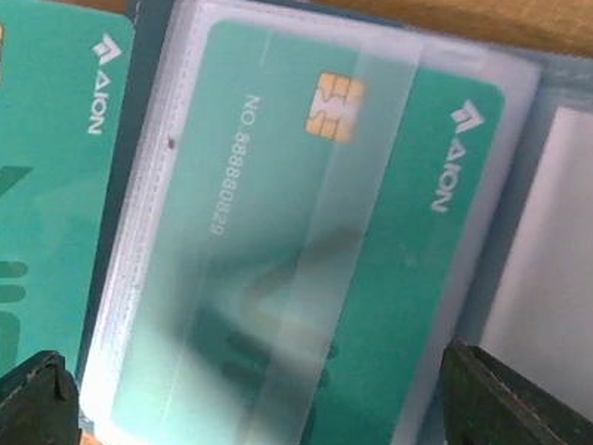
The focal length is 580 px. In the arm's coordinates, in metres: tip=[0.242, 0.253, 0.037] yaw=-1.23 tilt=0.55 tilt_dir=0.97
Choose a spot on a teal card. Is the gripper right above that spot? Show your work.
Teal card: pixel (331, 158)
Going straight down, the gripper lands at: (281, 359)
Offset right in the image ~ 0.010 m
Offset up in the image ~ 0.037 m
Image right, in the arm's axes = (cos(yaw), sin(yaw)) = (cos(-1.23), sin(-1.23)) = (0.334, -0.942)
Image up, in the arm's axes = (-sin(yaw), cos(yaw)) = (0.942, 0.334)
Move = offset right * image right + offset up * image up = 0.010 * (0.334, -0.942) + 0.037 * (0.942, 0.334) = (0.038, 0.003) m
New position = tip + move = (0.242, 0.253) + (0.038, 0.003) = (0.280, 0.256) m
Length of the move = sqrt(0.038**2 + 0.003**2) = 0.038 m
Lined up (within 0.02 m)? 0.038 >= 0.02, so no
